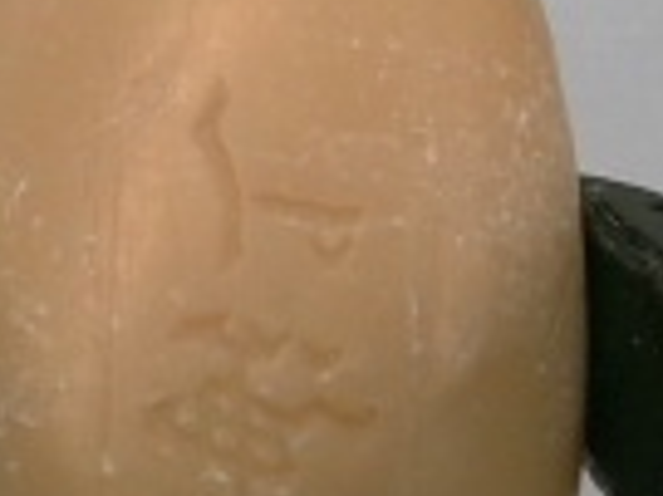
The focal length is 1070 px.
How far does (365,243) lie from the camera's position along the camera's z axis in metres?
0.079

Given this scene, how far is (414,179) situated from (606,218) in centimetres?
2.6

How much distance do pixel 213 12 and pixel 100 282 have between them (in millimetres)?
22

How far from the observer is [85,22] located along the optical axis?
0.080m

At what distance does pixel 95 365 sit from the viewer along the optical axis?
7.4cm

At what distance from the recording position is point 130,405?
74 mm

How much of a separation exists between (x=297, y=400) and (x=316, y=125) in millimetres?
20

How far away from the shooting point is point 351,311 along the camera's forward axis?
7.8 centimetres

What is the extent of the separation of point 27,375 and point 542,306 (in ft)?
0.133

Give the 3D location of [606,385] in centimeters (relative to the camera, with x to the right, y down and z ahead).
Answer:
(2.3, 1.2, 9.5)

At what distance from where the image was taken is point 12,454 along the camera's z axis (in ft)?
0.244

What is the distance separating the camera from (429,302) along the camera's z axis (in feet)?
0.262

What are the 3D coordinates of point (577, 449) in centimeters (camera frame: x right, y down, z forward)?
(2.0, 1.7, 9.3)

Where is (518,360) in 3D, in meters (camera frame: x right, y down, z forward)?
(0.014, 0.009, 0.084)

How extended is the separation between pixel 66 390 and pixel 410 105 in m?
0.033

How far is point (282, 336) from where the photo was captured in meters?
0.076

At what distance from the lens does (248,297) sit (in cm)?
7.6
